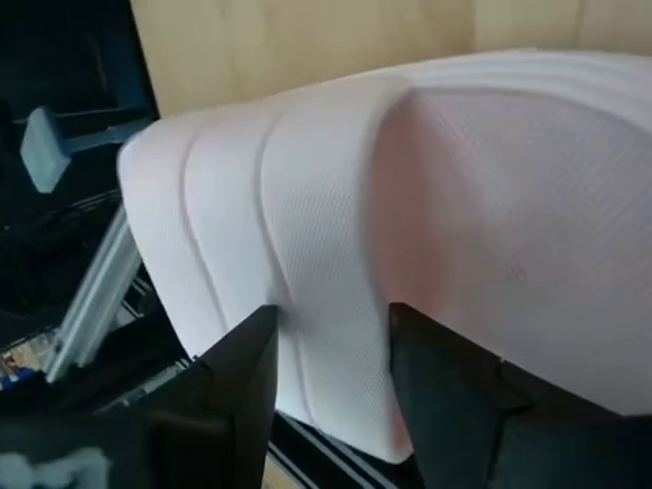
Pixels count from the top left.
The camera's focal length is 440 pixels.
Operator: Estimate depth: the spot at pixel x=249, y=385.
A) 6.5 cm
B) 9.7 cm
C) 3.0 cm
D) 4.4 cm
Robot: A
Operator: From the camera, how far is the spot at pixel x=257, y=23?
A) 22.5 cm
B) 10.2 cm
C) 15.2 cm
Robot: C
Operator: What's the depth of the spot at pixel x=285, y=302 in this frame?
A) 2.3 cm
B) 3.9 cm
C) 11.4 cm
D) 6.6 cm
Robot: C
